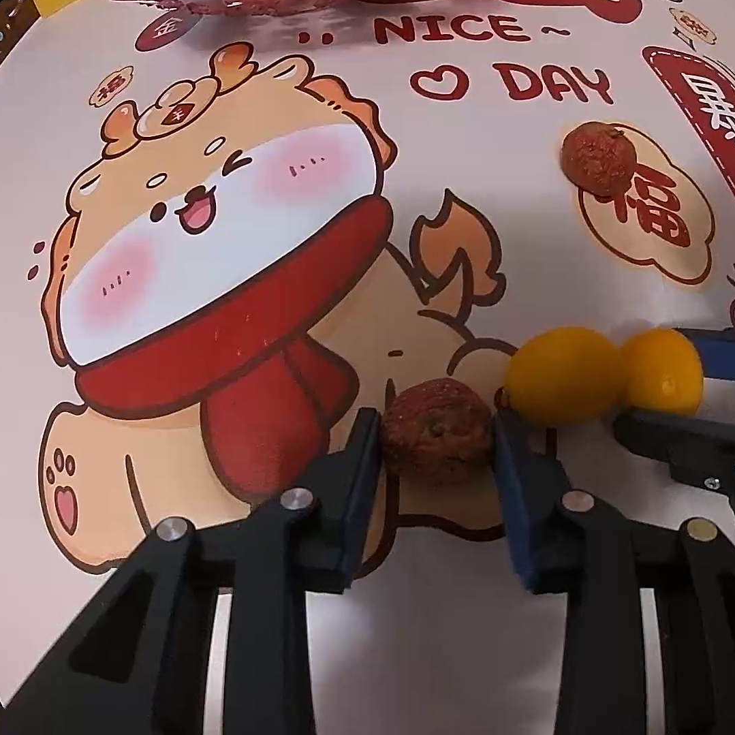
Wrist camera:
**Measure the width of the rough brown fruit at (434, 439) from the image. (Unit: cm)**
3.0cm.

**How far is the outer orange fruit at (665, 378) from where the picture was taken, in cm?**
11.4cm.

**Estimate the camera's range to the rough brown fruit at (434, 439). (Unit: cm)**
10.7cm.

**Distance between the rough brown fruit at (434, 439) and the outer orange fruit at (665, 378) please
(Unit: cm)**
7.3cm.

